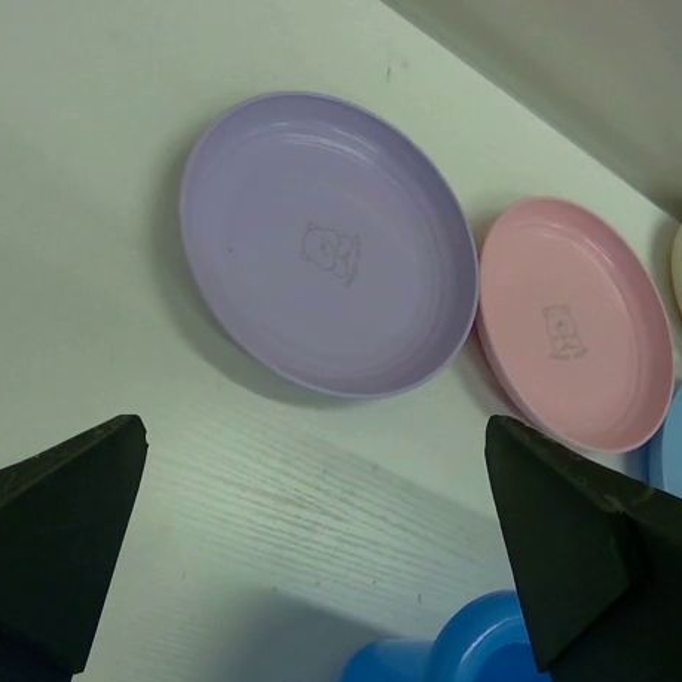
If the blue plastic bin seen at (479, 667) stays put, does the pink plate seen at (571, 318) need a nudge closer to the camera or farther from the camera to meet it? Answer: Closer.
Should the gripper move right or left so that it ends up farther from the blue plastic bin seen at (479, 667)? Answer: Left.
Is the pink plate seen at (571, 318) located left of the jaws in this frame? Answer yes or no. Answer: No.
